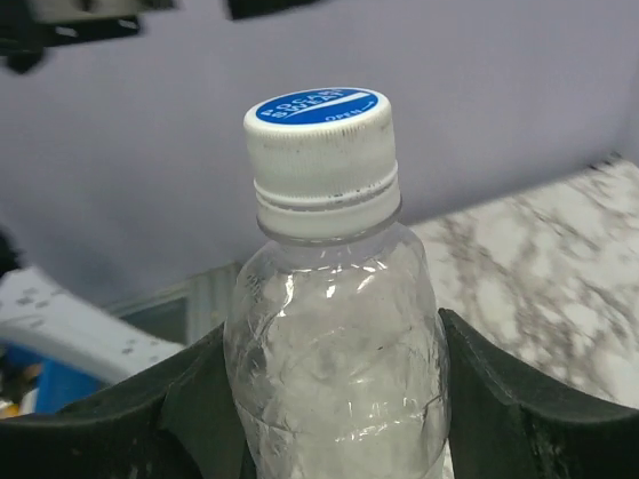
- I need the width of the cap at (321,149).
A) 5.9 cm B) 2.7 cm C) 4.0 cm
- B
